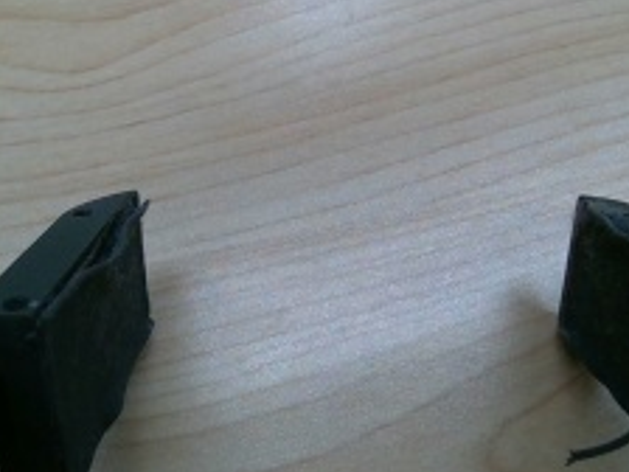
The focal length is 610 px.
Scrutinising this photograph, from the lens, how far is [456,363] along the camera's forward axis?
10.4 cm

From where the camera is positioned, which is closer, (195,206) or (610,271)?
(610,271)

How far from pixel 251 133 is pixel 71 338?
66 mm

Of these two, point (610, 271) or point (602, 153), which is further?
point (602, 153)

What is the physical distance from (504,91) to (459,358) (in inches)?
2.32

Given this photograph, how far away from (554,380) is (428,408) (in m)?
0.02

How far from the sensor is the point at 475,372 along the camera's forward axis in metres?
0.10

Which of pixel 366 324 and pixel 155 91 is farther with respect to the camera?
pixel 155 91

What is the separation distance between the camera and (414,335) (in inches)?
4.17

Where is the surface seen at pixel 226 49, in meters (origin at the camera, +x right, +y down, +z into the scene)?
(-0.019, -0.041, 0.132)

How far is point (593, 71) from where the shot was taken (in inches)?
5.21

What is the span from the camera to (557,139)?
0.12 meters

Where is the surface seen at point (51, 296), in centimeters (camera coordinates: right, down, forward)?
(-2.8, 0.7, 6.5)

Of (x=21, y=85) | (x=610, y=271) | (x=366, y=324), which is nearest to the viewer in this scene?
(x=610, y=271)

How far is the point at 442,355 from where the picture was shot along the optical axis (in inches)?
4.12

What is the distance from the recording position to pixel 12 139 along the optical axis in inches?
4.76

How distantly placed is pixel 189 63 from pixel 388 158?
4.8 cm

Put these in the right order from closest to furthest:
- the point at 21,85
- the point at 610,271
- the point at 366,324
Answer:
the point at 610,271 < the point at 366,324 < the point at 21,85

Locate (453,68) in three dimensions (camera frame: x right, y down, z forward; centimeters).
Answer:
(3.0, -3.6, 13.2)

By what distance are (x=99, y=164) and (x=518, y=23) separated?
0.10 metres

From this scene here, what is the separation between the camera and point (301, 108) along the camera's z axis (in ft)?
0.41

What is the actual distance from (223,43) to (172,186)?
0.122 feet

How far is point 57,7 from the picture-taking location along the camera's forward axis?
0.447 feet
